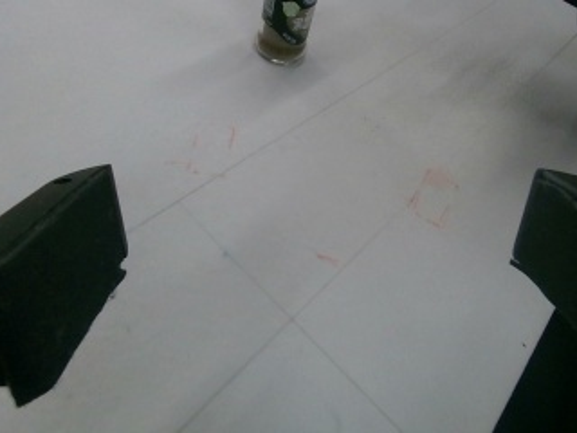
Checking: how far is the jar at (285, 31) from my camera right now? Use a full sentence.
The distance between the lens and the jar at (285, 31) is 28.4 centimetres.
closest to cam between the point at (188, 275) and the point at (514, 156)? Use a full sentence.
Of the point at (188, 275) and the point at (514, 156), the camera is closer to the point at (188, 275).
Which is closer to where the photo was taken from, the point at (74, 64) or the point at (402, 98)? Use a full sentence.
Between the point at (402, 98) and the point at (74, 64), the nearer to the camera turns out to be the point at (74, 64).
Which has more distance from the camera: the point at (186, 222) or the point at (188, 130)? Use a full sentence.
For the point at (188, 130) versus the point at (186, 222), the deeper object is the point at (188, 130).
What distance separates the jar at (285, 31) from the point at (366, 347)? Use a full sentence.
distance from the jar at (285, 31) to the point at (366, 347) is roughly 22.2 centimetres
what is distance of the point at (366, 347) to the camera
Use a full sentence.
In this image, the depth of the point at (366, 347) is roughly 20.0 centimetres.
